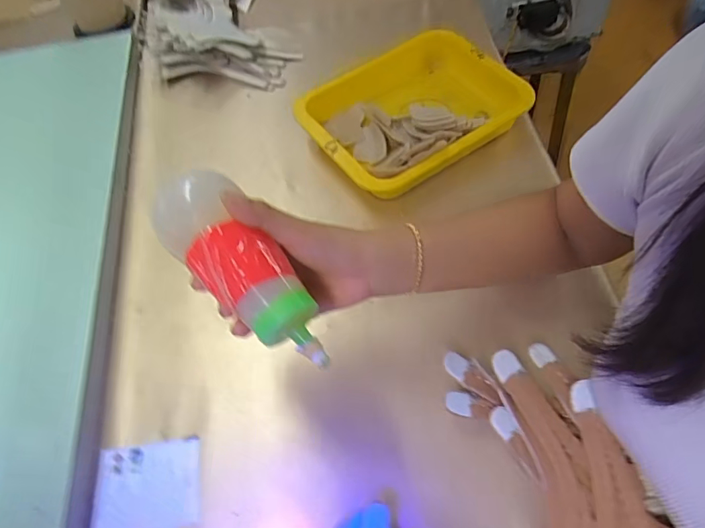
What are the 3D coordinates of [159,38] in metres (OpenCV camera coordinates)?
(-0.264, -0.306, 0.701)

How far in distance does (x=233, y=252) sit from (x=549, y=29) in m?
0.867

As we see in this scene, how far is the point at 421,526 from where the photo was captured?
14.53 inches

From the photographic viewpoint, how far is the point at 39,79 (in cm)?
69.3

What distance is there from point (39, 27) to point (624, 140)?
920 mm

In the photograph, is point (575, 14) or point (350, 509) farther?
point (575, 14)

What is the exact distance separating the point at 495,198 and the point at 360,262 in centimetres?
36.4

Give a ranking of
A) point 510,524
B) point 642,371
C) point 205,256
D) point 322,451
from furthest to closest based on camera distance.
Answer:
point 322,451, point 510,524, point 205,256, point 642,371

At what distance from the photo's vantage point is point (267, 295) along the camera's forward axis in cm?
30.8

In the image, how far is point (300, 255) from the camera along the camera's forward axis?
34.1cm

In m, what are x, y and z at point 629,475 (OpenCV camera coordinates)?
(0.214, 0.163, 0.336)

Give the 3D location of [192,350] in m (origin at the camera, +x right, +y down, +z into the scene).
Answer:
(-0.156, 0.087, 0.467)

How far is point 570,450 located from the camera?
1.199ft

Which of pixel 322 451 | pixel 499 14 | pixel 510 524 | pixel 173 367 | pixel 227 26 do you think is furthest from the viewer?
pixel 499 14

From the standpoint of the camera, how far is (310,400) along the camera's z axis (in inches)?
17.10

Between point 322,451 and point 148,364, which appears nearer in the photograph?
point 322,451

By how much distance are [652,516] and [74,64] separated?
0.862 m

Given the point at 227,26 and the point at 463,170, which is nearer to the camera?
the point at 463,170

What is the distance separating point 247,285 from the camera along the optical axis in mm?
307

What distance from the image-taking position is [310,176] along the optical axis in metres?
0.584

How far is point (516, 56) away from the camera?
0.937 m

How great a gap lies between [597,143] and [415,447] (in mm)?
286

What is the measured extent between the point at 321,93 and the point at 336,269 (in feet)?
1.136
